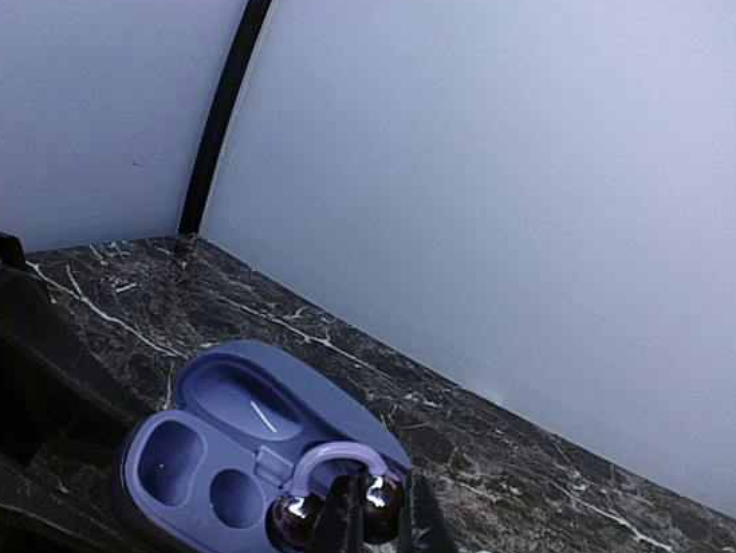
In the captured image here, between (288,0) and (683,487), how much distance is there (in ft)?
3.382

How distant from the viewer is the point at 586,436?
59.6cm

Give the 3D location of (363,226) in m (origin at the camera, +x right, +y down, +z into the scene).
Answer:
(-0.006, -0.077, 0.699)

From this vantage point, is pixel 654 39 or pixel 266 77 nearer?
pixel 654 39

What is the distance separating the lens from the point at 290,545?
0.292 feet

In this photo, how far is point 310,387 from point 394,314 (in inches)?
23.77

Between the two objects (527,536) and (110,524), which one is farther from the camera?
(527,536)

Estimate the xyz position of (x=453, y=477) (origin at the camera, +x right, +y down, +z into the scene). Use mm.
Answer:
(87, 206, 436)

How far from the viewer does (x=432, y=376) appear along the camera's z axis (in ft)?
2.054

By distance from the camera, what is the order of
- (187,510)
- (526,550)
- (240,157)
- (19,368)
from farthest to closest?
(240,157)
(526,550)
(19,368)
(187,510)

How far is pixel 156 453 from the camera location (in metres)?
0.081

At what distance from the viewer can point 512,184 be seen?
1.957 feet

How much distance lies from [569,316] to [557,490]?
9.40 inches

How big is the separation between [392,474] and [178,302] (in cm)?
53.2

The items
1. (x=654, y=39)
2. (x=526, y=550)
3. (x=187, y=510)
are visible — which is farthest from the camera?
(x=654, y=39)

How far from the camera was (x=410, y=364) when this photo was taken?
64.0cm

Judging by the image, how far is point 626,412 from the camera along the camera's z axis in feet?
1.861

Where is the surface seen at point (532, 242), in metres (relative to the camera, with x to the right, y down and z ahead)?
(0.224, -0.046, 0.596)

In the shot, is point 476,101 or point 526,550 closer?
point 526,550

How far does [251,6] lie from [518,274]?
0.646 m

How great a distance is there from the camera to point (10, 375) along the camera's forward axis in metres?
0.104

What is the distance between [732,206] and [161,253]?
832mm

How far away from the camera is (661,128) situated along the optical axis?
496 millimetres
